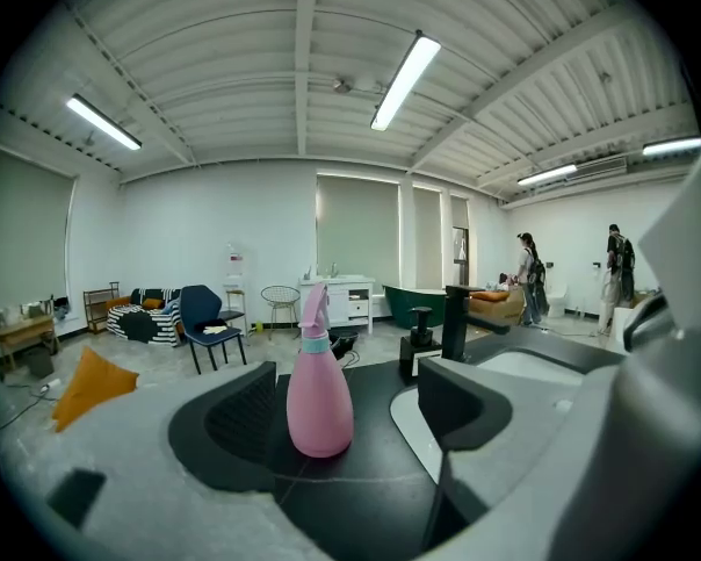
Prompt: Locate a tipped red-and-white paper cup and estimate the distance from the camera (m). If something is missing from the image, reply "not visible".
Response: not visible

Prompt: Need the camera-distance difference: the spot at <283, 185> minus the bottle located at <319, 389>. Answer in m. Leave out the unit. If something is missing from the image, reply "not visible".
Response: 2.36

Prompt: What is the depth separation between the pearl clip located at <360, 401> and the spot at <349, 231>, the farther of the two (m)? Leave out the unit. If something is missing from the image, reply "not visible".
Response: not visible

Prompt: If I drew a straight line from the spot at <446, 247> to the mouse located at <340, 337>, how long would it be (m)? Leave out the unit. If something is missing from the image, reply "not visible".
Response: not visible

